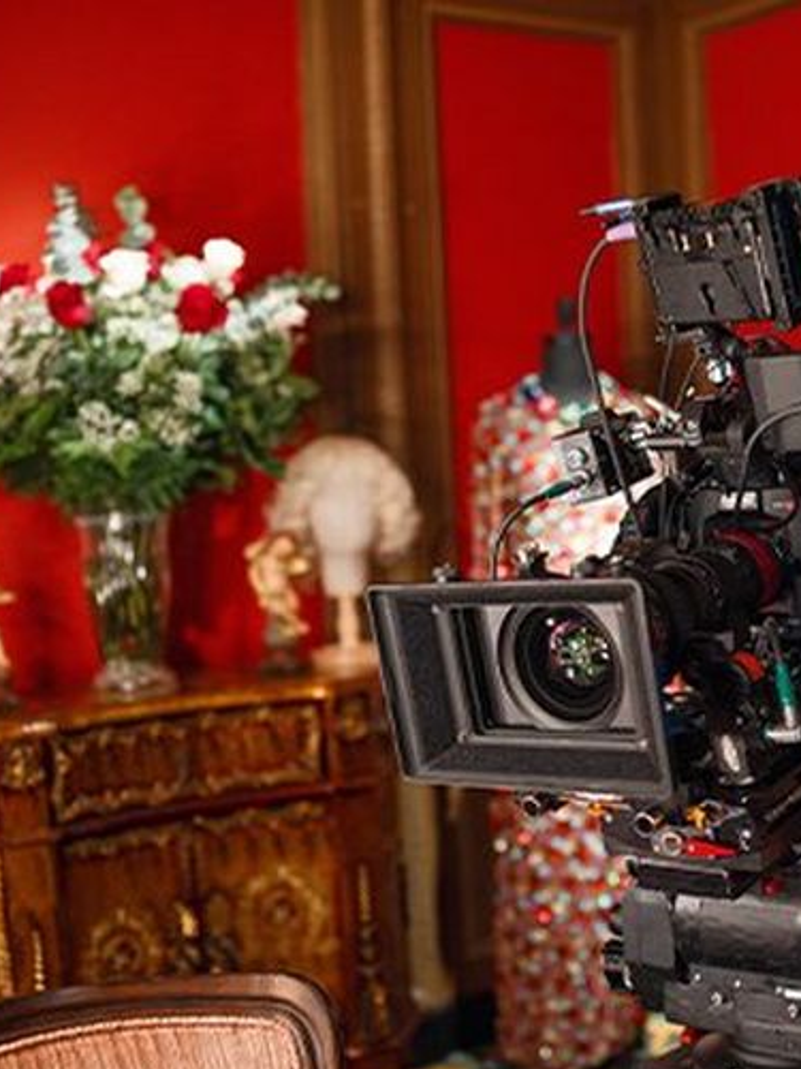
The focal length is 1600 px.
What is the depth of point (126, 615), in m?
2.977
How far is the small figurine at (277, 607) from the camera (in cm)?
319.9
